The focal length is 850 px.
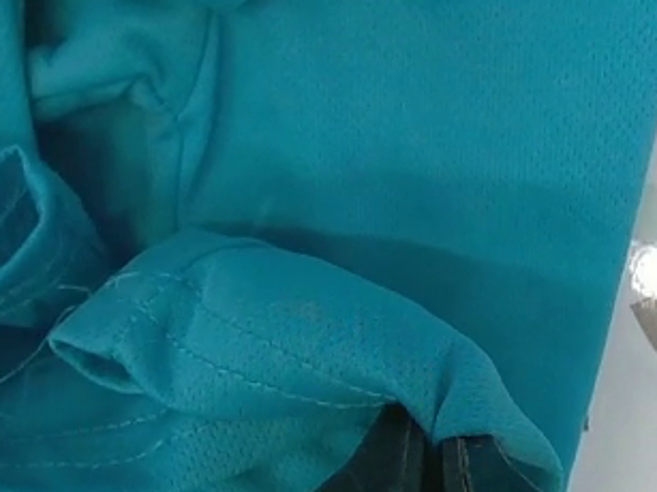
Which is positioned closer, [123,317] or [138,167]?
[123,317]

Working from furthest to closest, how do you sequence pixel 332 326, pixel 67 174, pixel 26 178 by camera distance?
pixel 67 174 > pixel 26 178 > pixel 332 326

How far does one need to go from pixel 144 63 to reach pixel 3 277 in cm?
4.6

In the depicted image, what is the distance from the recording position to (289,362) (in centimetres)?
13.5

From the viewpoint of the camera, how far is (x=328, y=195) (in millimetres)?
171

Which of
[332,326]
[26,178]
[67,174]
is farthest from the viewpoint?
[67,174]

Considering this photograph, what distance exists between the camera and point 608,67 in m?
0.150

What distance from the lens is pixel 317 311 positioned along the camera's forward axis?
0.137m

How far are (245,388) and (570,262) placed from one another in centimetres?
7.0

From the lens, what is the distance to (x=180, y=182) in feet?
0.585

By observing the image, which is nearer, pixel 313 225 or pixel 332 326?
pixel 332 326

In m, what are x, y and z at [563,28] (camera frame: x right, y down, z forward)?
(0.042, -0.039, 0.150)

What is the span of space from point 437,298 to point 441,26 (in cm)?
5.4

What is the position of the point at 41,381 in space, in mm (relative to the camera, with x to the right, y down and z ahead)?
(-53, 25, 162)

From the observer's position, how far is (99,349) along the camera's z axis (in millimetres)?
143

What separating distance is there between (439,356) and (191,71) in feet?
0.249

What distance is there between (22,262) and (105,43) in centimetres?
4.2

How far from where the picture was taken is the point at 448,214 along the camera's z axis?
0.166 m

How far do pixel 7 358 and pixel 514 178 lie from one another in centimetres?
10.2

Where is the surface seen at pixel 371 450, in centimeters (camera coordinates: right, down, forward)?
(0.6, 2.7, 11.0)

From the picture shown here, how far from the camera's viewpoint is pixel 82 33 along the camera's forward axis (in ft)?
0.534

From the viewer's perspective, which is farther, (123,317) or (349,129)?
(349,129)

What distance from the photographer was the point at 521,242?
16.5 centimetres
